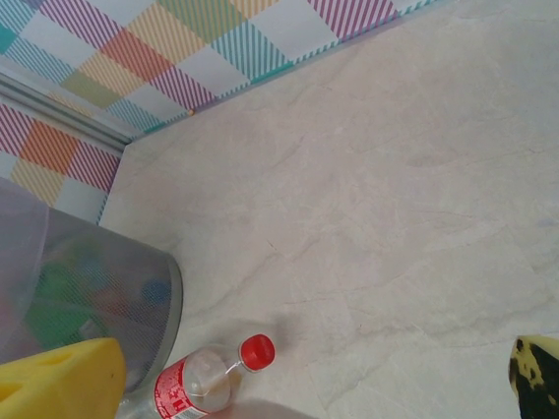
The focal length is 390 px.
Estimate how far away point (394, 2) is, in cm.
45.5
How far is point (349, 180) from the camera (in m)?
0.405
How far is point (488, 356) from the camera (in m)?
0.268
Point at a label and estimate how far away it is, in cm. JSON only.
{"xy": [173, 404], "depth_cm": 36.8}
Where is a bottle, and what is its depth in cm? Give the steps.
Pixel: (198, 387)
Endpoints: (179, 361), (206, 415)
Span in pixels = sqrt((206 - 179)^2 + (415 - 361)^2) = 60 px
True span: about 5.8 cm
Distance = focal length * true span / span in pixels = 390 * 5.8 / 60 = 37.7 cm
